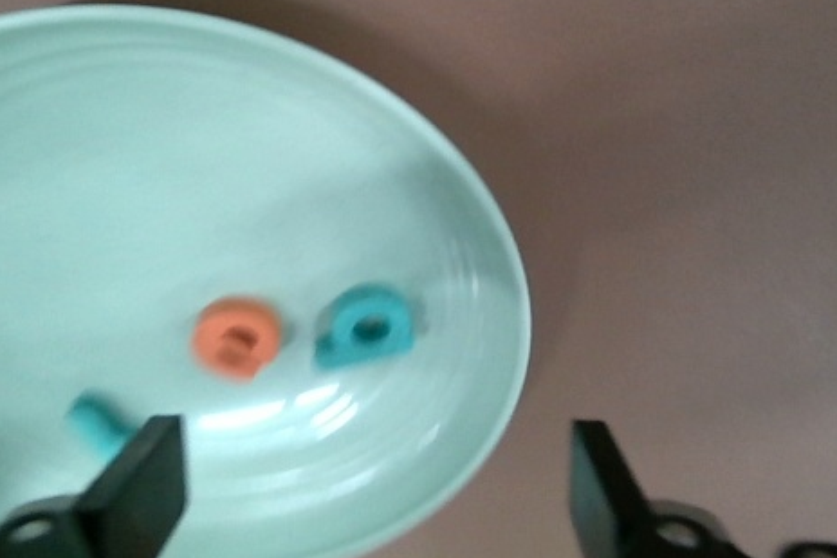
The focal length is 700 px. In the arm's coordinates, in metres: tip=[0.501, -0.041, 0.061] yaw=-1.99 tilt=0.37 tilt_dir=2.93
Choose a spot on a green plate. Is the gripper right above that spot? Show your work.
Green plate: pixel (74, 174)
Going straight down, the gripper lands at: (378, 310)
Gap right in the image ≈ -0.077 m
Gap up in the image ≈ 0.048 m
Image right, in the arm's axes = (cos(yaw), sin(yaw)) = (cos(-1.99), sin(-1.99)) = (-0.407, -0.913)
Image up, in the arm's axes = (-sin(yaw), cos(yaw)) = (0.913, -0.407)
Move = gap right * image right + gap up * image up = -0.077 * (-0.407, -0.913) + 0.048 * (0.913, -0.407) = (0.075, 0.051) m
New position = tip + move = (0.501, -0.041) + (0.075, 0.051) = (0.576, 0.010) m
Length of the move = sqrt(0.075^2 + 0.051^2) = 0.091 m
Lined up (within 0.02 m)? 0.091 >= 0.02, so no
